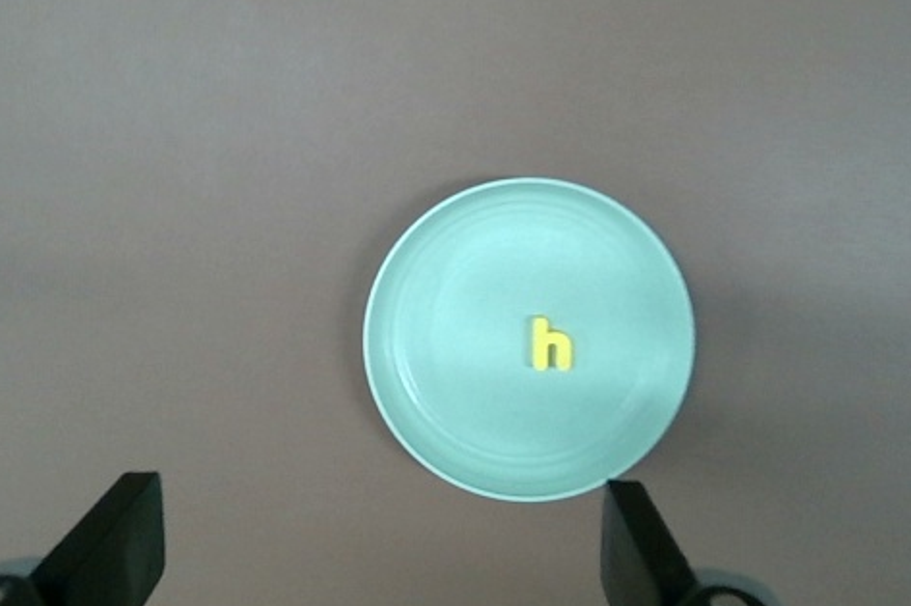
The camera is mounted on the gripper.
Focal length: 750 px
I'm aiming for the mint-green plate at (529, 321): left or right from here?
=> right
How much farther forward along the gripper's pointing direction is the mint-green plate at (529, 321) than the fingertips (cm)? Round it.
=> 31
